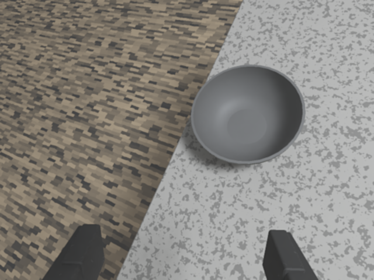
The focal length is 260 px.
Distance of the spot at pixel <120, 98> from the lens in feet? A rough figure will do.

Relative to the camera, the spot at pixel <120, 98> sits at a depth of 5 feet.

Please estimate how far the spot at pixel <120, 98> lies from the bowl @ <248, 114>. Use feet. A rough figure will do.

The spot at pixel <120, 98> and the bowl @ <248, 114> sit about 4 feet from each other.

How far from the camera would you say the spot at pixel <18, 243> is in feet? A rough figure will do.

The camera is separated from the spot at pixel <18, 243> by 4 feet.

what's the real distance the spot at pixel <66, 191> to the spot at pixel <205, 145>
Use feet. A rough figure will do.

The actual distance between the spot at pixel <66, 191> and the spot at pixel <205, 145> is close to 4 feet.

